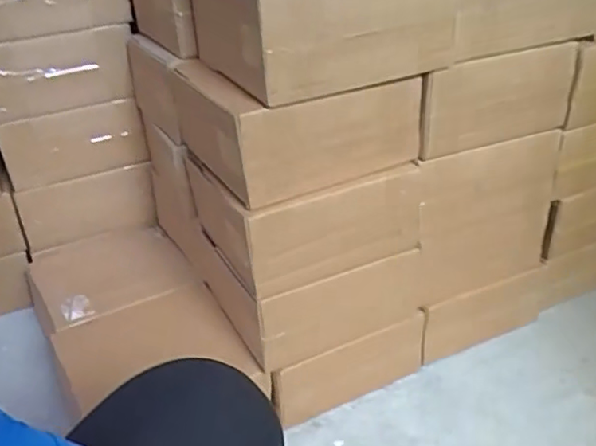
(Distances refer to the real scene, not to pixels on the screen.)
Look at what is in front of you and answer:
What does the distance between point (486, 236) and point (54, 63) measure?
0.771m

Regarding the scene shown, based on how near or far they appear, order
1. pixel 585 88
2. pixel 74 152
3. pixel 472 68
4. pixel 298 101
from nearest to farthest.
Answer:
pixel 298 101 < pixel 472 68 < pixel 585 88 < pixel 74 152

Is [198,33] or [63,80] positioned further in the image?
[63,80]

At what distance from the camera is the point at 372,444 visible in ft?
2.967

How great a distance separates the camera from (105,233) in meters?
1.102

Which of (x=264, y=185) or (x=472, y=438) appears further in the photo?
(x=472, y=438)

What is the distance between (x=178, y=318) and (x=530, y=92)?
24.66 inches

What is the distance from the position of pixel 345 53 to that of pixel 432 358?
1.804 feet

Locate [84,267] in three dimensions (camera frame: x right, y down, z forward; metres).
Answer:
(-0.381, 0.079, 1.091)

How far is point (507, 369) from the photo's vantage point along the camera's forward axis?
0.999 metres

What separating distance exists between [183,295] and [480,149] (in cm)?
51.7

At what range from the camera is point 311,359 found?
0.882 metres

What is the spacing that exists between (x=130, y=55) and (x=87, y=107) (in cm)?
12.0

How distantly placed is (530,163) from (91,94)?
0.744 meters

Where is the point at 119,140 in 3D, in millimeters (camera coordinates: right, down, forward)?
(-330, -153, 1130)

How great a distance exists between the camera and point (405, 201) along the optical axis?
82.2 centimetres

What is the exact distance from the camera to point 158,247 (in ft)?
3.709

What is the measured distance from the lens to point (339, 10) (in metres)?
0.621

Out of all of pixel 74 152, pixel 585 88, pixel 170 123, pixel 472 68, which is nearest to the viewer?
pixel 472 68

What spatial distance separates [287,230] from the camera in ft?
2.553

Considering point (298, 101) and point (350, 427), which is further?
point (350, 427)

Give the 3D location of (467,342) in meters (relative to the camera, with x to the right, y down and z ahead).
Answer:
(0.287, 0.203, 1.035)

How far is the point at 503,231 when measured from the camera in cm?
95.3
